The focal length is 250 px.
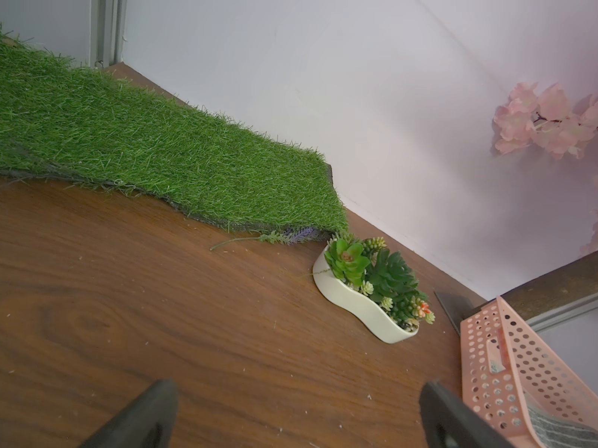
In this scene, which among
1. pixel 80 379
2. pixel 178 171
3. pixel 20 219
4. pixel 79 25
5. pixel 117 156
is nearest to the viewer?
pixel 80 379

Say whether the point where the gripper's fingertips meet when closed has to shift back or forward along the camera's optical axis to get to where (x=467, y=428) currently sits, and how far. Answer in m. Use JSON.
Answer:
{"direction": "back", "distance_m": 0.027}

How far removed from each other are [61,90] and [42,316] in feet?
0.763

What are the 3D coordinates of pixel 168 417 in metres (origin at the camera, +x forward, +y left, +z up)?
(0.082, 0.045, -0.063)

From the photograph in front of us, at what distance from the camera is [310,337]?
28.8 cm

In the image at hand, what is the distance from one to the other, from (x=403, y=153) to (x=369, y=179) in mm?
79

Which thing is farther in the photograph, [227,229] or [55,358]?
[227,229]

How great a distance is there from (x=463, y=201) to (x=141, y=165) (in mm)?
602

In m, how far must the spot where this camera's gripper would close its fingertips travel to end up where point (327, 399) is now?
0.192

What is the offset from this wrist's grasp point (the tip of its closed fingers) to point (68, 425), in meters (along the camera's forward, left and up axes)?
(0.054, 0.142, -0.060)

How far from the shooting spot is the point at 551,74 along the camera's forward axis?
43.1 cm

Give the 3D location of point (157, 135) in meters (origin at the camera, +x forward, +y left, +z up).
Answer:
(0.318, 0.176, 0.101)

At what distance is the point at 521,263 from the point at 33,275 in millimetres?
881

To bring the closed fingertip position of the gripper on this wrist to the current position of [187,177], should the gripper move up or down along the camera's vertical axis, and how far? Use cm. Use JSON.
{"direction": "up", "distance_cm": 10.8}

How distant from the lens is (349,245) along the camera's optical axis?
12.50 inches

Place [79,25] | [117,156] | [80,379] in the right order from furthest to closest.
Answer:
[79,25] → [117,156] → [80,379]

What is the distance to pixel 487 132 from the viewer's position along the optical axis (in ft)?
1.589

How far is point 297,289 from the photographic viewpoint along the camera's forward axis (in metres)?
0.331

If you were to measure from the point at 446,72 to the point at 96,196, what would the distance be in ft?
1.745

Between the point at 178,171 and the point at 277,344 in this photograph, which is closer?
the point at 277,344

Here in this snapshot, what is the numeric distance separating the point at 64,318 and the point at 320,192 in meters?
0.363

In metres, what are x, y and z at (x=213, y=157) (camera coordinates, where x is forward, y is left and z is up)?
(0.350, 0.118, 0.083)

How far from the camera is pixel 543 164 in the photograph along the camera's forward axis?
50.8 cm

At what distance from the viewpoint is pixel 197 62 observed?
45.6 cm

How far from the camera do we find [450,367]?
0.394 meters

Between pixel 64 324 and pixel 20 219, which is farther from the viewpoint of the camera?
pixel 20 219

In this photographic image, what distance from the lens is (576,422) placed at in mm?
434
